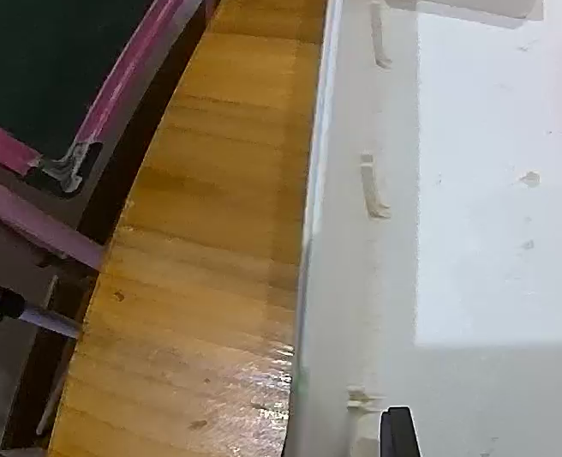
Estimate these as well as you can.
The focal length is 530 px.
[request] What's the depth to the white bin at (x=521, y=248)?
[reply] About 15 cm
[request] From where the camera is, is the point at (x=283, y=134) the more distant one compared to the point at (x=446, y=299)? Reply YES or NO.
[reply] YES
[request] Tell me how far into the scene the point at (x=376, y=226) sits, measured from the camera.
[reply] About 16 cm
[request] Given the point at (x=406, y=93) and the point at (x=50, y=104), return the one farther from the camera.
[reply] The point at (x=50, y=104)
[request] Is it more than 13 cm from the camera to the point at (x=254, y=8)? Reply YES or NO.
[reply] YES
